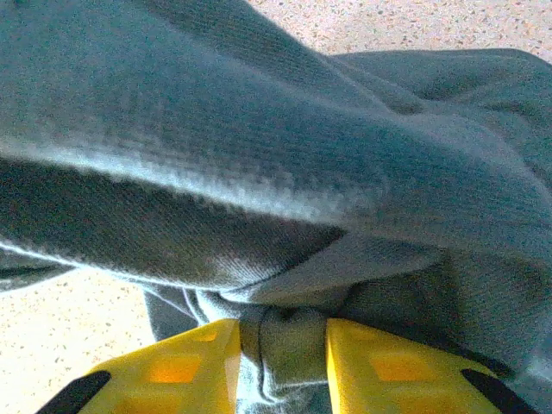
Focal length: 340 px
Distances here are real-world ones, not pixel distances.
[request] What's the length of the vector from the spot at pixel x=334, y=355 to the spot at pixel x=531, y=210?
[reply] About 2.0 inches
[request] I'd like to know the distance between the spot at pixel x=232, y=349 and the spot at pixel x=484, y=307.
[reply] About 2.3 inches
[request] I want to know how far the spot at pixel x=232, y=349 is from the camera.
[reply] About 3.2 inches
[request] From where this photo was taken, how far away is the spot at pixel x=334, y=355?
[reply] About 2.9 inches
[request] Distance of the spot at pixel x=67, y=247 from the lens?
[reply] About 2.5 inches
[request] Give me the depth of the spot at pixel x=531, y=210.
[reply] About 2.6 inches
[request] The spot at pixel x=67, y=247 and the spot at pixel x=148, y=238: distance?
[reply] About 0.6 inches
